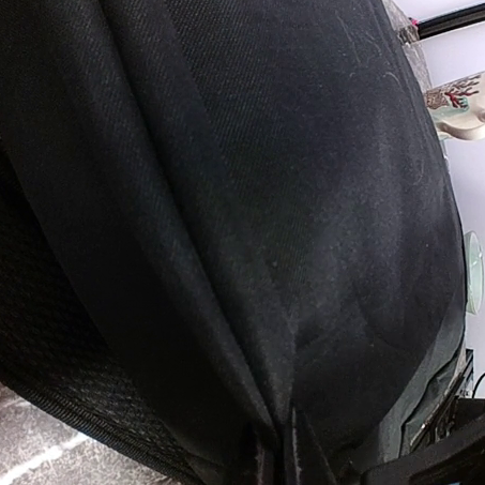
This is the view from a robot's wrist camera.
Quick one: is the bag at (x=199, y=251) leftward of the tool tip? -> yes
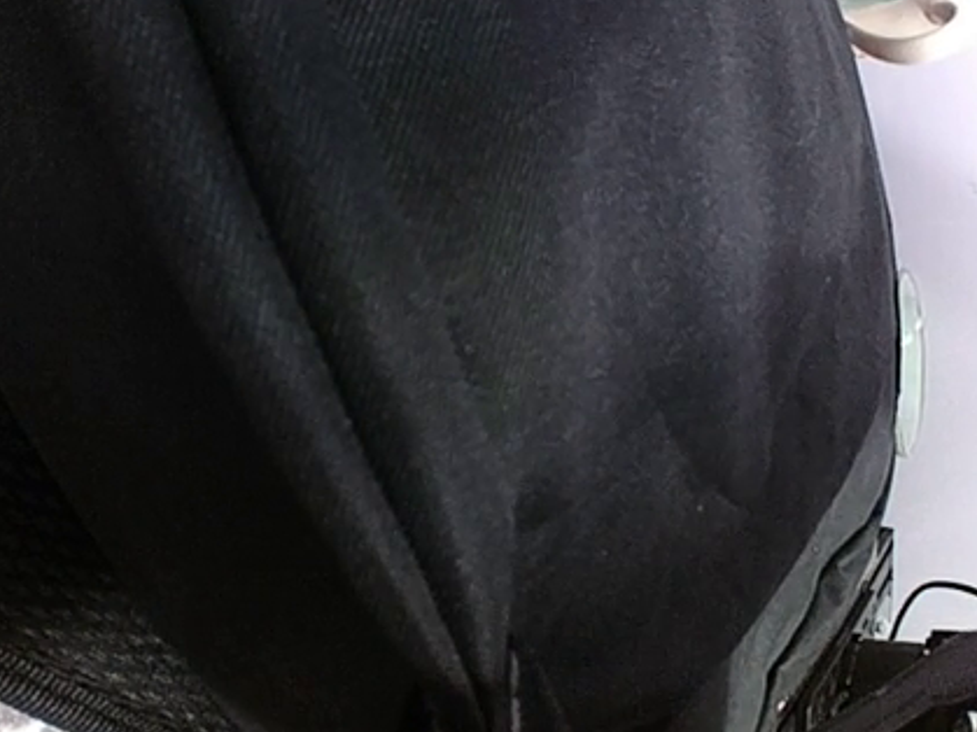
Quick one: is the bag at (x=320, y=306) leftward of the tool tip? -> yes
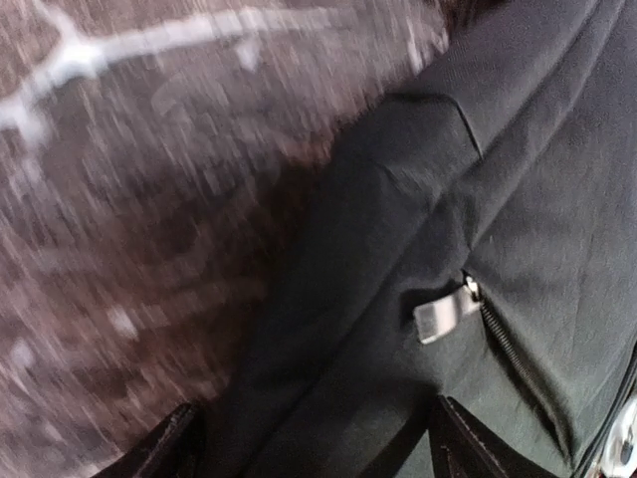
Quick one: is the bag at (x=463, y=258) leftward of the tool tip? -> no
